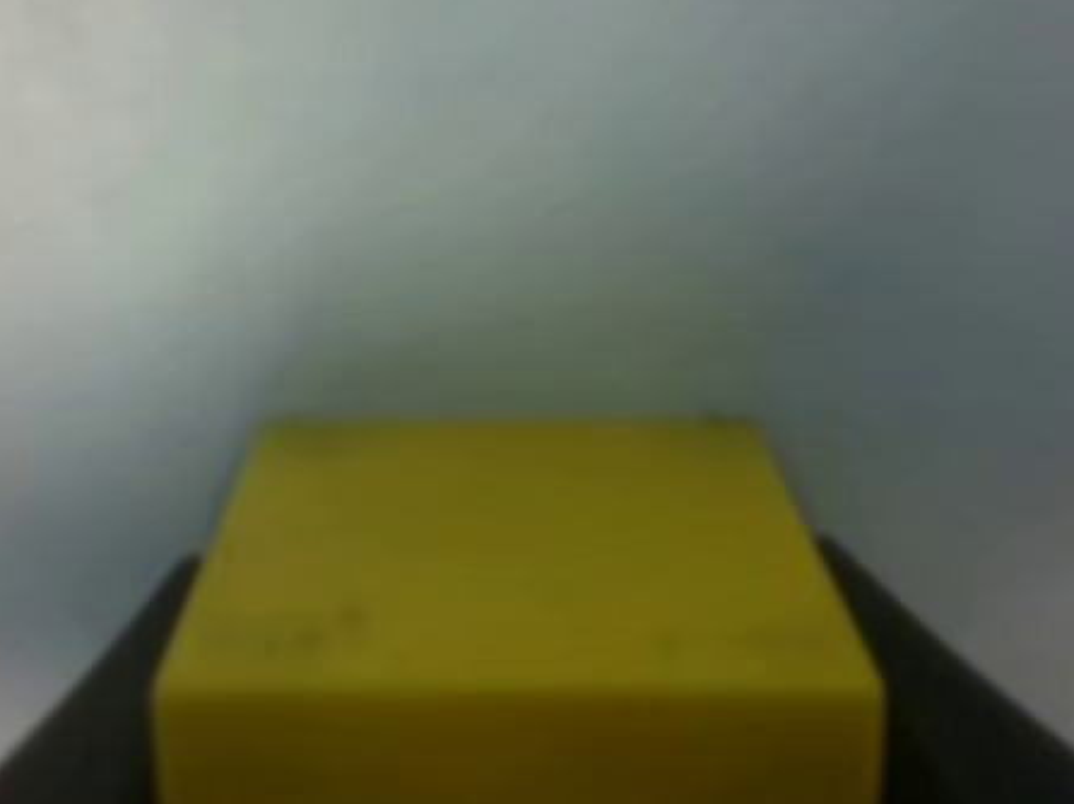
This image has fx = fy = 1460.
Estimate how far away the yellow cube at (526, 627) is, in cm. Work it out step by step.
Actual size ≈ 4.3 cm
Edges: (181, 627), (851, 627)
Size in pixels = 851 − 181 = 670 px
Distance = focal length × actual size / size in pixels = 1460 × 4.3 / 670 = 9.4 cm
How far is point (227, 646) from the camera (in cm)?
9.2
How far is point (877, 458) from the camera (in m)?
0.119
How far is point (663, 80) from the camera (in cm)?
11.0
